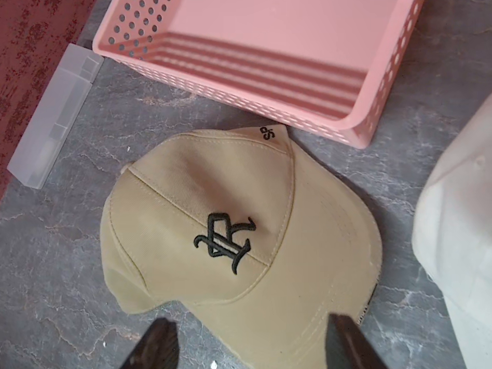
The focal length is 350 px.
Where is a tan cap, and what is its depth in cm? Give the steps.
Position in the image: (241, 212)
Opposite edges: (120, 175), (368, 304)
Size in pixels = sqrt((368 - 120)^2 + (304 - 175)^2) = 280 px
Physical size ≈ 21.8 cm
Depth = focal length * physical size / size in pixels = 350 * 21.8 / 280 = 27.2 cm
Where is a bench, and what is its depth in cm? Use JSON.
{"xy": [57, 319], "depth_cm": 43.1}
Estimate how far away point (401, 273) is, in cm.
26.6
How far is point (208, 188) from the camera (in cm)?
28.6
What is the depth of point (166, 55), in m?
0.471
